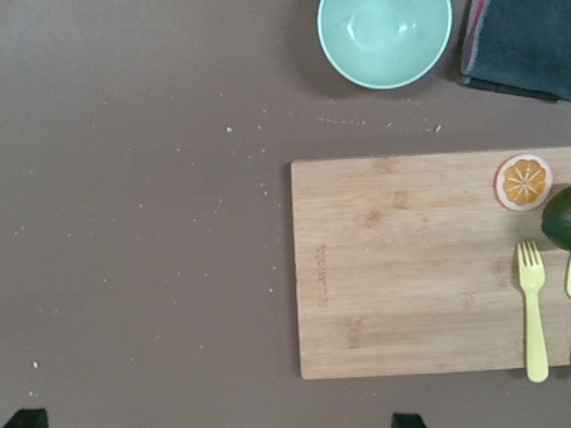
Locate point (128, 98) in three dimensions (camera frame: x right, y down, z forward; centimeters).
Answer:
(-15.8, -11.6, 57.8)

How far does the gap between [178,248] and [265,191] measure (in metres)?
0.110

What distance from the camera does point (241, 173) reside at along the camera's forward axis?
1.953 feet

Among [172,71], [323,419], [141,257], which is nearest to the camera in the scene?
[172,71]

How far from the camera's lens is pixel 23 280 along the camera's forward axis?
0.614 m

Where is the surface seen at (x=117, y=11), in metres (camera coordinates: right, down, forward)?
(-0.164, -0.198, 0.561)

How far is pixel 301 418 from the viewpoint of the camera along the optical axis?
2.139 ft

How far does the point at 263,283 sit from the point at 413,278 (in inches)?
6.17

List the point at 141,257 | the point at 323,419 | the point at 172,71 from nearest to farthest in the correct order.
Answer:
1. the point at 172,71
2. the point at 141,257
3. the point at 323,419

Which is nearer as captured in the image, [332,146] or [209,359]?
[332,146]

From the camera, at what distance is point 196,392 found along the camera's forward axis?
0.644 metres

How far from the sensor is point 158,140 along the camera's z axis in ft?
1.925

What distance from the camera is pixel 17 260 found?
0.610 meters

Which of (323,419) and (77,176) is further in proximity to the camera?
(323,419)

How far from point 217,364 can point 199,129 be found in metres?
0.256

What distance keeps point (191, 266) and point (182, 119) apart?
154mm

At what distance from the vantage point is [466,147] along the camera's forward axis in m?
0.594

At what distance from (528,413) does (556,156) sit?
11.38 inches

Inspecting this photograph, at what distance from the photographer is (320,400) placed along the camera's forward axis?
64.7 centimetres

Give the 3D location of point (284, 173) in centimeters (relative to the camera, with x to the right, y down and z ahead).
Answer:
(-0.1, -4.1, 59.6)

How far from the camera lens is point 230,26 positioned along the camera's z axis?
1.858 ft

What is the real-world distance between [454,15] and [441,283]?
10.52 inches

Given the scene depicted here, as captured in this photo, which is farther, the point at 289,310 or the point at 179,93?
the point at 289,310
